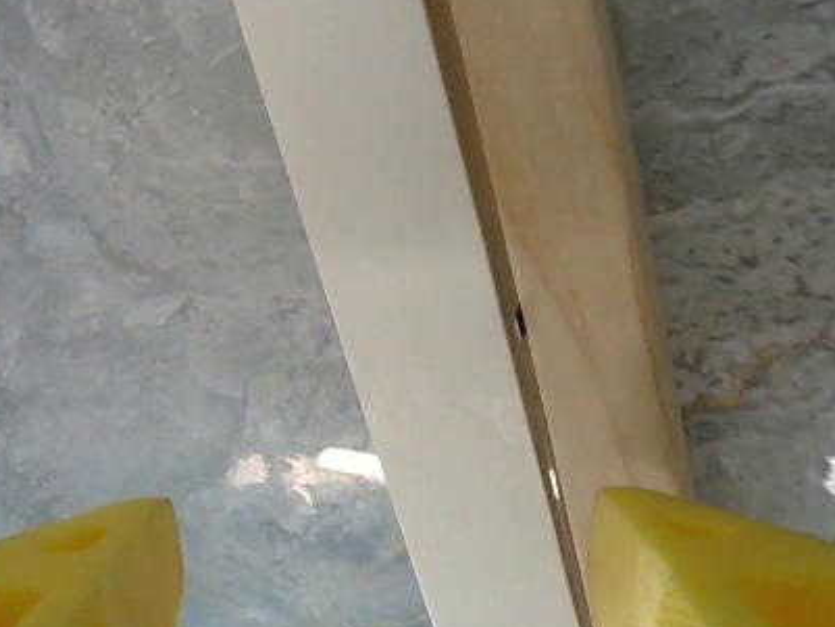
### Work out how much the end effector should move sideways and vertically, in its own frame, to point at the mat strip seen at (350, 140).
left: 4 mm; up: 37 mm

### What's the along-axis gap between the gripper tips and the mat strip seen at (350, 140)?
28 mm

